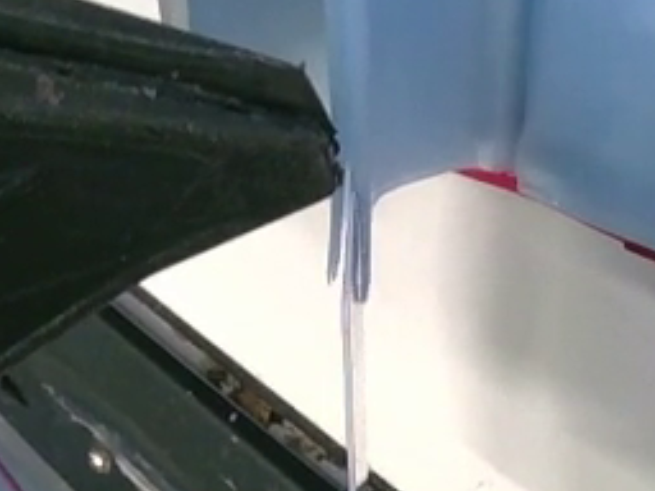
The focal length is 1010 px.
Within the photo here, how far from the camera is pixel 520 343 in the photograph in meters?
0.206

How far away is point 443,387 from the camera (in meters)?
0.231

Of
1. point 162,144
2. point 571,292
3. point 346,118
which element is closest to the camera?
point 162,144

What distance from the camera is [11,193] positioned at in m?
0.122

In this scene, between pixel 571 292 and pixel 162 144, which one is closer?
pixel 162 144

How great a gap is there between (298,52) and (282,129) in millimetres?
37

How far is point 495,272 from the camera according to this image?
205mm

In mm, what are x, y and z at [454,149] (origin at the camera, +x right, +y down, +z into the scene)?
(21, -16, 170)

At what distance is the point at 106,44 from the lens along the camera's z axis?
122mm

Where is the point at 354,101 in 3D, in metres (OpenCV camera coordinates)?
(0.004, -0.020, 0.148)

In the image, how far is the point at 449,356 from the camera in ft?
0.741

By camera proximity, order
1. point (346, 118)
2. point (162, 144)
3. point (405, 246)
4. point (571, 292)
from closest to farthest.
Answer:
point (162, 144) < point (346, 118) < point (571, 292) < point (405, 246)

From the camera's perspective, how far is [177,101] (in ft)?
0.404

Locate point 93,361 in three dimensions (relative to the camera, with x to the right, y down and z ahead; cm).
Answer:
(-9.1, 4.6, 39.8)

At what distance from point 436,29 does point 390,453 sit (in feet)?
0.439

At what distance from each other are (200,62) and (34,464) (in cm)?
42.7

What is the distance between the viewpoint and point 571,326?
0.193 meters

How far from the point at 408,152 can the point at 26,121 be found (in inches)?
2.62

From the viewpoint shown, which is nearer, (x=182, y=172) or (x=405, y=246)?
(x=182, y=172)

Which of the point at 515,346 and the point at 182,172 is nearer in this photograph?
the point at 182,172

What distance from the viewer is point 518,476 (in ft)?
0.727

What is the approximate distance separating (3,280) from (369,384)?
0.442ft

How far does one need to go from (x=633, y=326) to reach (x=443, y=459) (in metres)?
0.076
